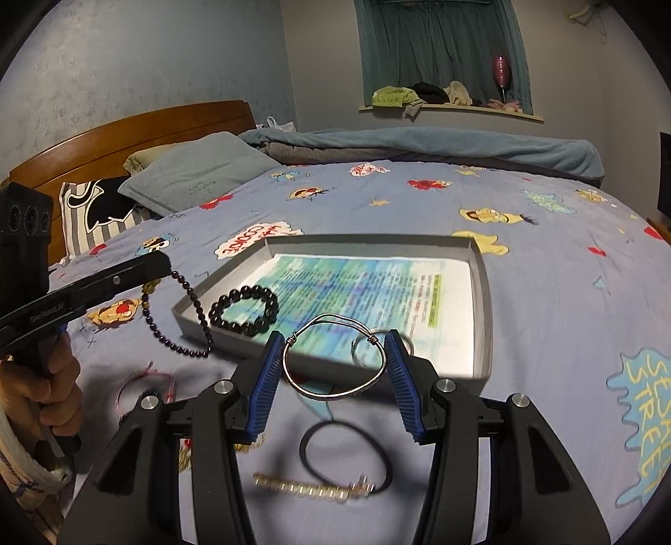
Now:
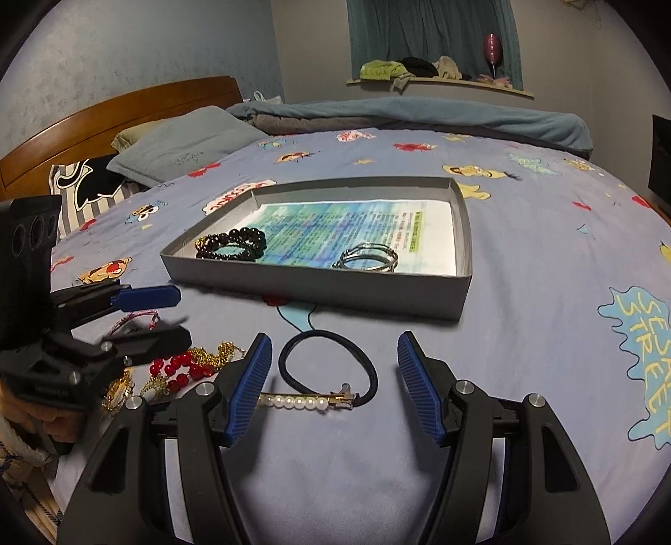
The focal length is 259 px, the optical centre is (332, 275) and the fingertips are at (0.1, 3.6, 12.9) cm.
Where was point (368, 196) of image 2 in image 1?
[385, 252]
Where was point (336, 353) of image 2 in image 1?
[354, 444]
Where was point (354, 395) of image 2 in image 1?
[371, 486]
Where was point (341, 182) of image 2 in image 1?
[358, 238]
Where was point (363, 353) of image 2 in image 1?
[379, 445]
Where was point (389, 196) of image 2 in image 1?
[408, 254]
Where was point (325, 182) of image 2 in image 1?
[342, 236]
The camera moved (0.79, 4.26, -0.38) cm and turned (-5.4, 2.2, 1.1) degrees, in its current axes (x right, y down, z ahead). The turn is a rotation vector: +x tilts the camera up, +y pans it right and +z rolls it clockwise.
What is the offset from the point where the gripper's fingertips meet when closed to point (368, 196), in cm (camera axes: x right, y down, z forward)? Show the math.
Same point in image 1: (385, 252)
Lens distortion: too large to triangulate
Depth by eye ≈ 31.5 cm
Right of the camera ≈ 4.5 cm
Down from the camera ≈ -10.0 cm
From the fingertips = (right, down, depth) - fingertips = (4.5, -10.0, 31.5) - (0.1, 3.6, 12.9) = (4.4, -13.6, 18.6) cm
Between the fingers? no
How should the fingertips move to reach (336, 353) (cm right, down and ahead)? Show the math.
Same point in image 1: (354, 444)
Lens distortion: too large to triangulate
Depth by eye ≈ 14.6 cm
Right of the camera = (x - centre x) * depth / focal length = (336 - 332) * 14.6 / 259 = 0.2 cm
Down from the camera = (y - centre y) * depth / focal length = (353 - 275) * 14.6 / 259 = 4.4 cm
From the fingertips = (right, down, depth) - fingertips = (0.2, 4.4, 14.6) - (0.1, 3.6, 12.9) = (0.1, 0.8, 1.7) cm
Between the fingers? maybe
